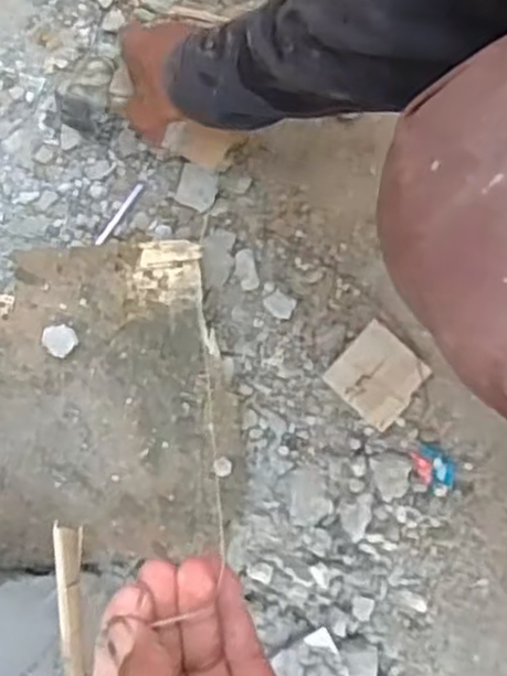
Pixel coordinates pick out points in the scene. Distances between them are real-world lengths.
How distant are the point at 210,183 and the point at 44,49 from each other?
0.21m

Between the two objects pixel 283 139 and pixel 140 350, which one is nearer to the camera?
pixel 140 350

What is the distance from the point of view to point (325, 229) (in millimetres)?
693

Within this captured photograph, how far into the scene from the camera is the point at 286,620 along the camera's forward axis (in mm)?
634

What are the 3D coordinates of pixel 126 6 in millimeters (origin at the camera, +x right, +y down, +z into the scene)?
(-118, -312, 720)

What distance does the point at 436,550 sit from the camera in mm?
660

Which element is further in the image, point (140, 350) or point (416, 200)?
point (140, 350)

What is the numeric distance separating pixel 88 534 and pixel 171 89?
0.34 meters

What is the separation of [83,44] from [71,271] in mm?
236

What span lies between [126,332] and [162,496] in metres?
0.13

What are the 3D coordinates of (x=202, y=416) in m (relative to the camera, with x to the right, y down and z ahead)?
(-0.041, 0.059, 0.637)

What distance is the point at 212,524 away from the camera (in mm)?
632

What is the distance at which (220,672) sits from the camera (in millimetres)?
375

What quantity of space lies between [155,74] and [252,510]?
1.142ft

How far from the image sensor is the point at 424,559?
2.162 feet

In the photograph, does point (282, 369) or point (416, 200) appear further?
point (282, 369)

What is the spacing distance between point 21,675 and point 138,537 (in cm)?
25.1

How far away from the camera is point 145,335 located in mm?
638

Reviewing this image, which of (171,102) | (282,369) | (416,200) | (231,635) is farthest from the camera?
(282,369)

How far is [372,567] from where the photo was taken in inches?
25.75

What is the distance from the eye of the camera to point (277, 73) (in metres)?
0.51

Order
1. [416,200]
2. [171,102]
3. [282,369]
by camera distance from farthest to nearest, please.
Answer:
[282,369], [171,102], [416,200]

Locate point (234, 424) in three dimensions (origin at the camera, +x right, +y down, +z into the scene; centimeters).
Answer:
(-1.7, 6.5, 64.5)
